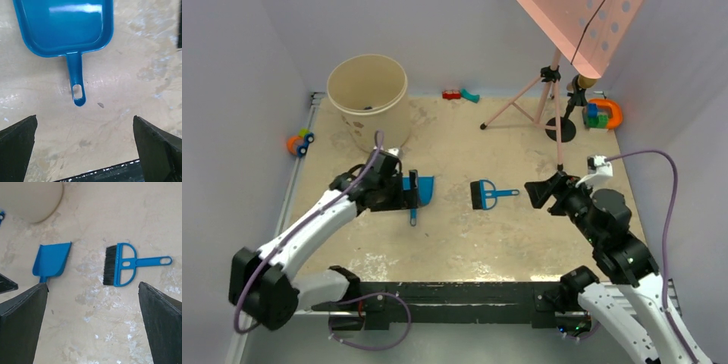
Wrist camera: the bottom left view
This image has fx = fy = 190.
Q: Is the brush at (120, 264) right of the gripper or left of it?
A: right
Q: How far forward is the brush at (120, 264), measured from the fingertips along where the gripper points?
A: 8.5 inches
